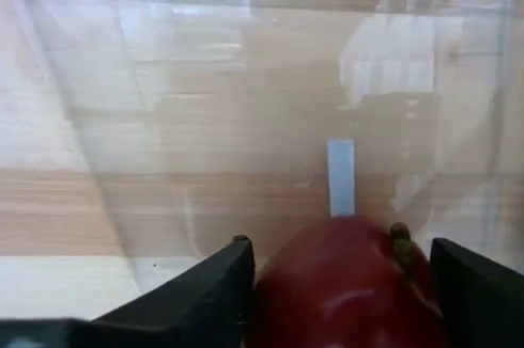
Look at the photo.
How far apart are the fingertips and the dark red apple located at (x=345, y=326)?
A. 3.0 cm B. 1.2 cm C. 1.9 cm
A
